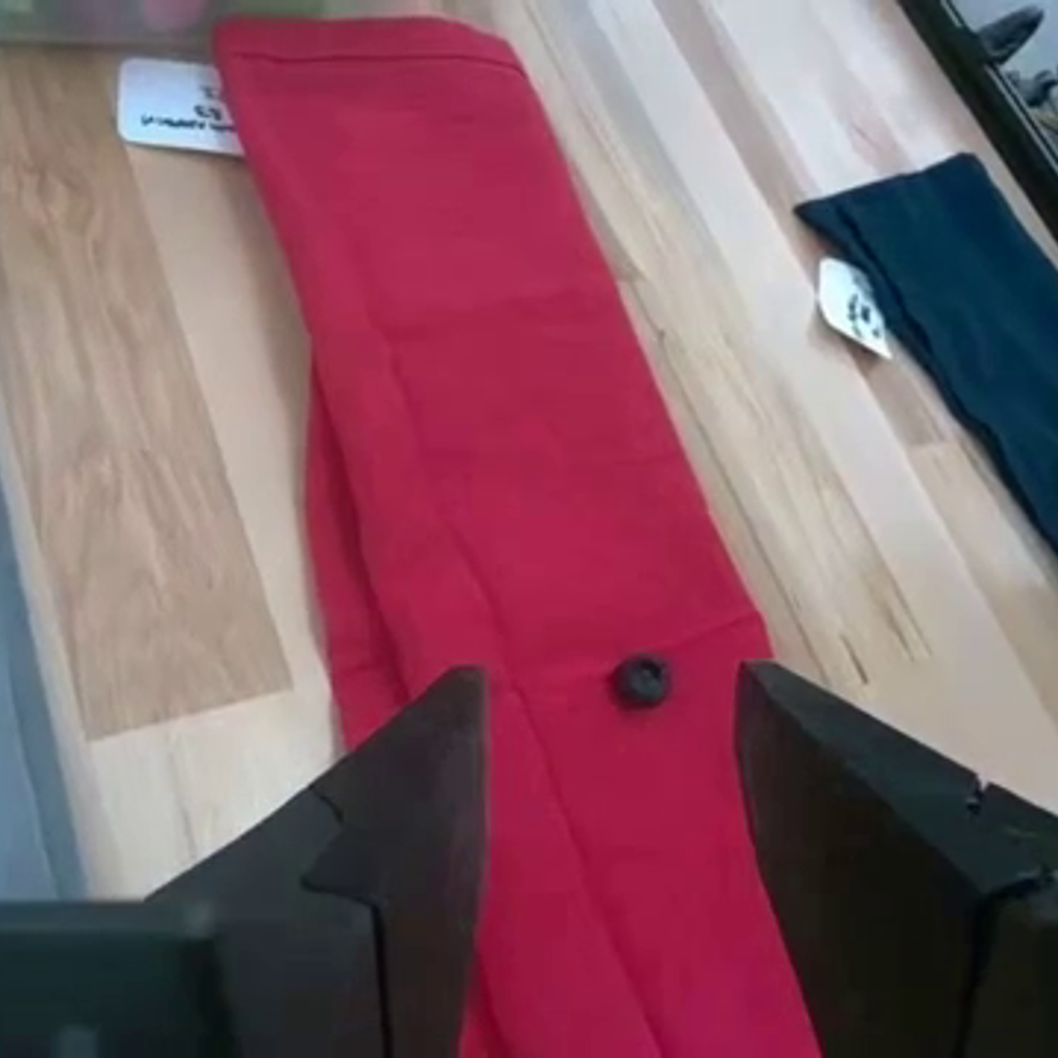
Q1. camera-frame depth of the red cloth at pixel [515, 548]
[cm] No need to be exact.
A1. 26

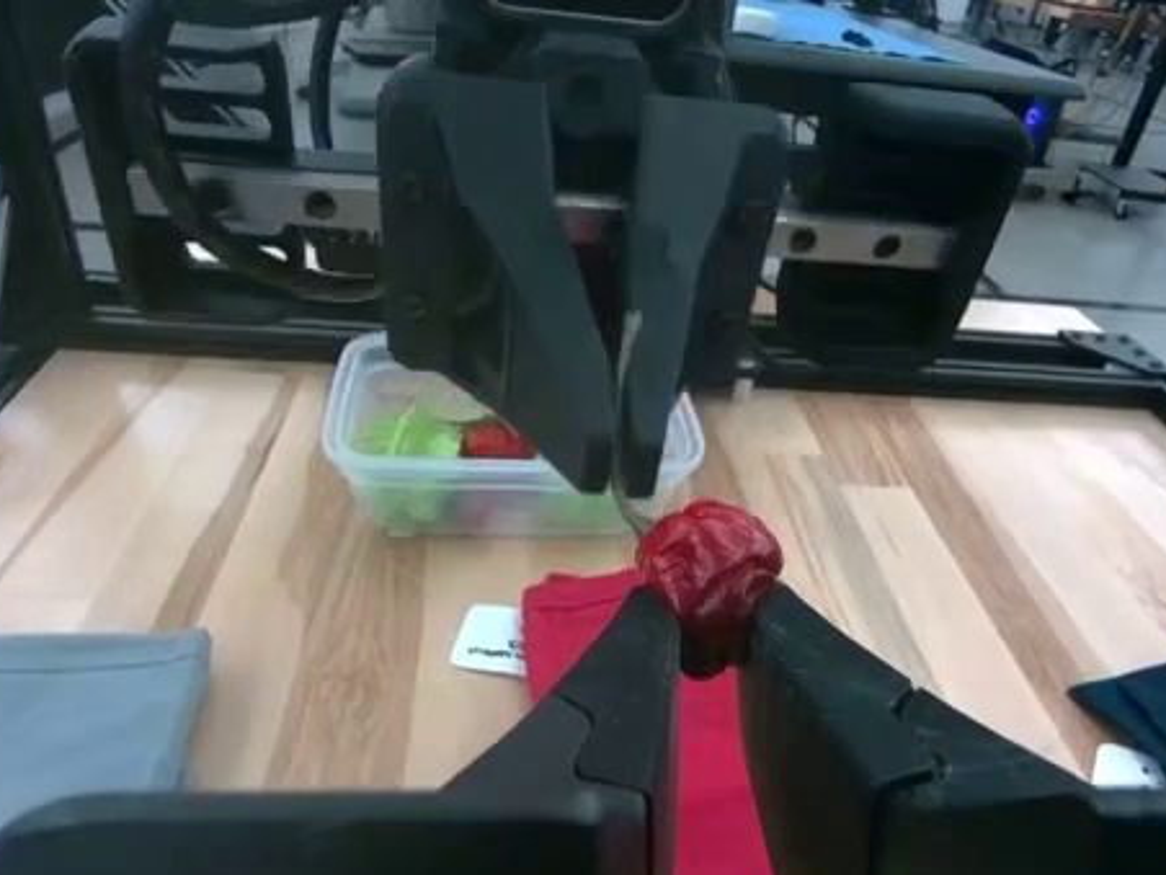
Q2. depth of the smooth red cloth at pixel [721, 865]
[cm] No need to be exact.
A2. 27

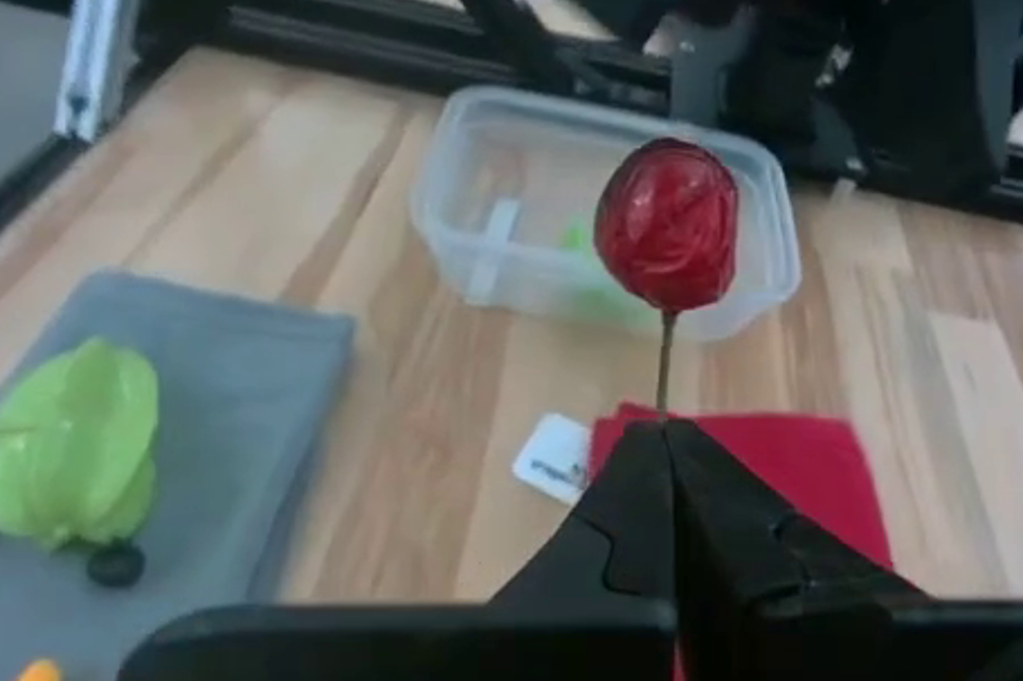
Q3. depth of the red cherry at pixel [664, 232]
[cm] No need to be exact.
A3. 10

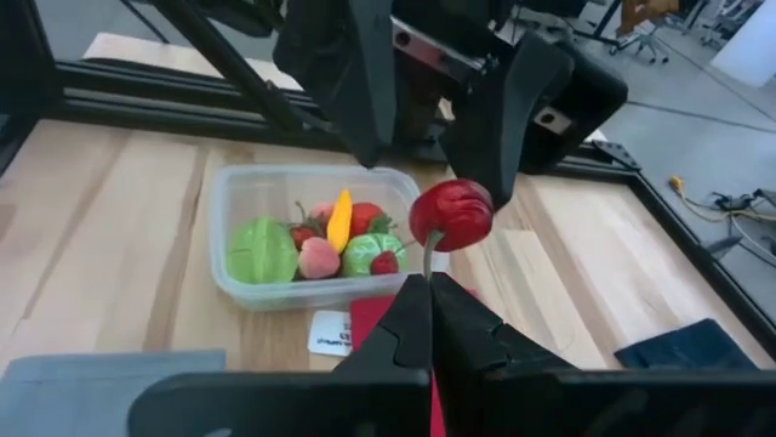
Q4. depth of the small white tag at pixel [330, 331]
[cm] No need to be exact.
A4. 29

